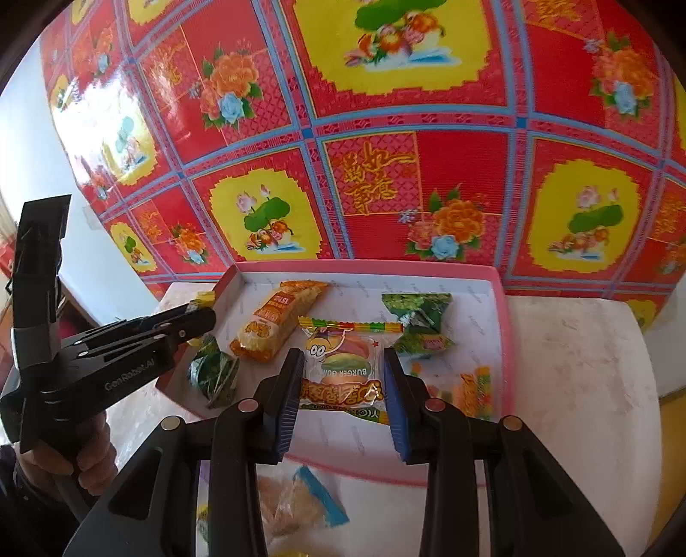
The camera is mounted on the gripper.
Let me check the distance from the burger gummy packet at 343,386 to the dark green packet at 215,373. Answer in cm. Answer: 14.2 centimeters
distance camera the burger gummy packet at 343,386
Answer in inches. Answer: 4.1 inches
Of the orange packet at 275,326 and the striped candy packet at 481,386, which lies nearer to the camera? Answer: the striped candy packet
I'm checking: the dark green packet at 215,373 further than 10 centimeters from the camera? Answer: yes
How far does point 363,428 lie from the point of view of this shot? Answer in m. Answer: 0.166 meters
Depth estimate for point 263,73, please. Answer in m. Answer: 0.133 meters
